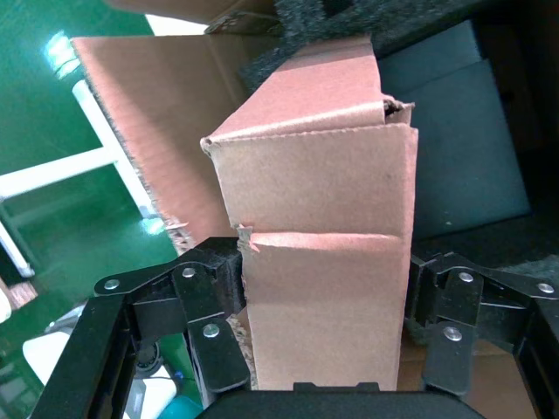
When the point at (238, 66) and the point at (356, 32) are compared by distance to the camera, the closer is the point at (356, 32).
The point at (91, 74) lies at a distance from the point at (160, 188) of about 3.6 inches.
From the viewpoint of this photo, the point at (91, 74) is 10.8 inches away.
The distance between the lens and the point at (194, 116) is 14.1 inches.
